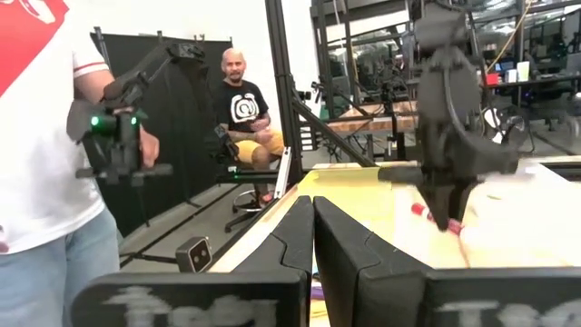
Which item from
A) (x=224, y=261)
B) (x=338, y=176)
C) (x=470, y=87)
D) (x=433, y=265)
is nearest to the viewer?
(x=470, y=87)

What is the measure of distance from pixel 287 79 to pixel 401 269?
0.768 meters

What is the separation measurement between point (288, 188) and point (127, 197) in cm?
266.9

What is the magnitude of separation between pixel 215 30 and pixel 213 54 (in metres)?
0.435

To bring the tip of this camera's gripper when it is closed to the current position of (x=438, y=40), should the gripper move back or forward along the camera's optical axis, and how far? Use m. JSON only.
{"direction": "forward", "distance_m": 0.272}

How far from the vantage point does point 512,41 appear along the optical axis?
353.4 centimetres

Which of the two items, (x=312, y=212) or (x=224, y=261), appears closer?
(x=312, y=212)

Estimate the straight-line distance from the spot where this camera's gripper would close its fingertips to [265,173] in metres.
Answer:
0.832

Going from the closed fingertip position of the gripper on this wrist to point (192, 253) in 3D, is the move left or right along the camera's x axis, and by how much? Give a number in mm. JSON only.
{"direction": "left", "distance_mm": 161}

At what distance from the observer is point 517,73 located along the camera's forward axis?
11.468 feet

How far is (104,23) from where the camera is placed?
284.8 centimetres

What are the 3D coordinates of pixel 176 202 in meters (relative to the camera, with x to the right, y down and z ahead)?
(-1.292, 0.434, 3.370)

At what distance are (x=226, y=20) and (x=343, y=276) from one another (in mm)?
4308

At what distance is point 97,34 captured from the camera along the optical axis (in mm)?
2609

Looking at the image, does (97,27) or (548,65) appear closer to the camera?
(97,27)

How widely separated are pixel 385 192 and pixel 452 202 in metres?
0.254

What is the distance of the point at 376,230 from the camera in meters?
0.531

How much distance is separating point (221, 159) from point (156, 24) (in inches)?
120.20

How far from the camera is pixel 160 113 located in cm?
315.2

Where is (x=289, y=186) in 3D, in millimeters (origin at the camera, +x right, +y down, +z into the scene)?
(-1, 64, 843)

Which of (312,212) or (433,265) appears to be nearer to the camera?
(312,212)

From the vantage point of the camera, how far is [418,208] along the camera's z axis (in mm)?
592

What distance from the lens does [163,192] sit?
3241 mm

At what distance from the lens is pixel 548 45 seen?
3.502 metres

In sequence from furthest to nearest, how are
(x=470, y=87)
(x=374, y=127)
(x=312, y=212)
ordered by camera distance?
1. (x=374, y=127)
2. (x=470, y=87)
3. (x=312, y=212)

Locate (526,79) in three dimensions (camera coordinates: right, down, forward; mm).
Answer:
(2823, -1006, 3464)

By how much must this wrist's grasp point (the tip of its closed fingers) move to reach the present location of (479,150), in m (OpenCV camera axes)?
(0.206, -0.034, 0.223)
